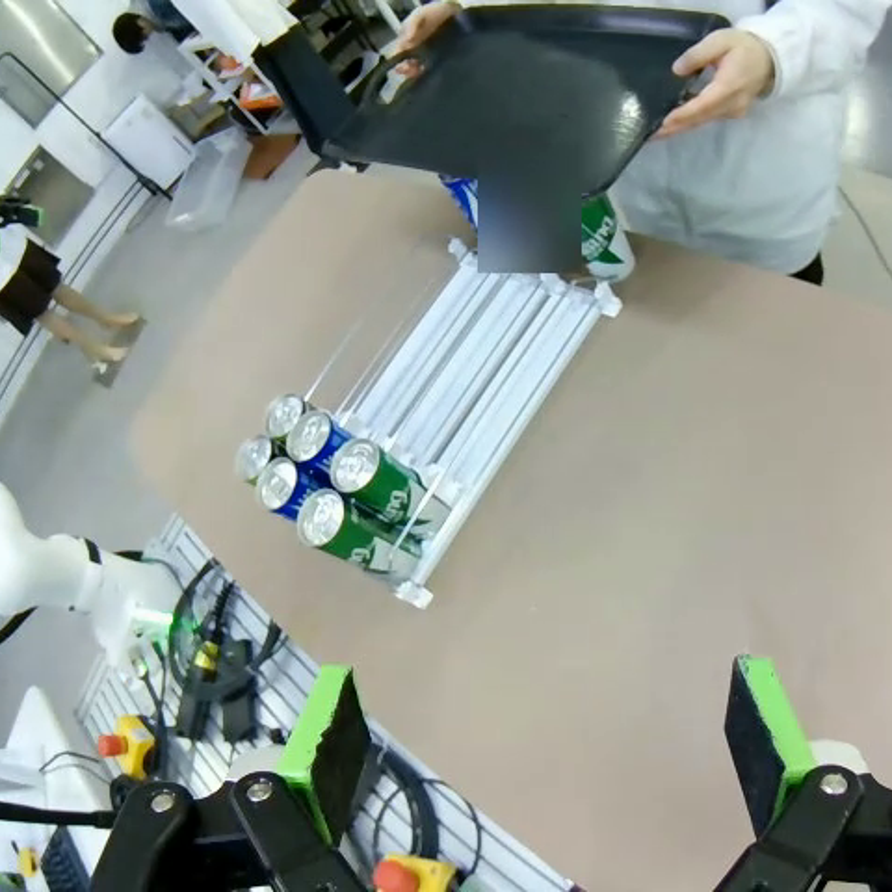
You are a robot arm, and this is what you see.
Question: Please identify which of the rack at column 454, row 391 and the black tray is nearest the camera.
Answer: The black tray

Question: Would you mind estimating how wide the can at column 329, row 524 is?
Answer: About 4.5 centimetres

Question: Report the depth value at the can at column 329, row 524.
Answer: About 55.5 centimetres

Question: Give an estimate of the distance between the rack at column 454, row 391 and the black tray at column 603, row 88.
Answer: About 37.1 centimetres

